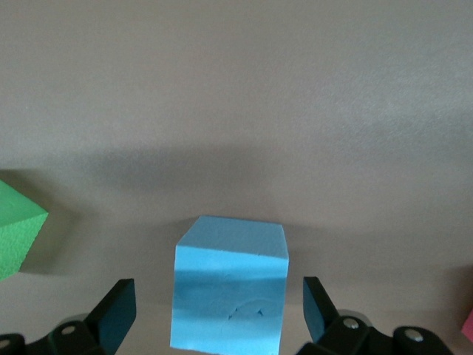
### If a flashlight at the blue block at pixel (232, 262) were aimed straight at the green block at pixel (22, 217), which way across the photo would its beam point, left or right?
left

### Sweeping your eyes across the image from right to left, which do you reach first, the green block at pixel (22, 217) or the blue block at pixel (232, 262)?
the blue block

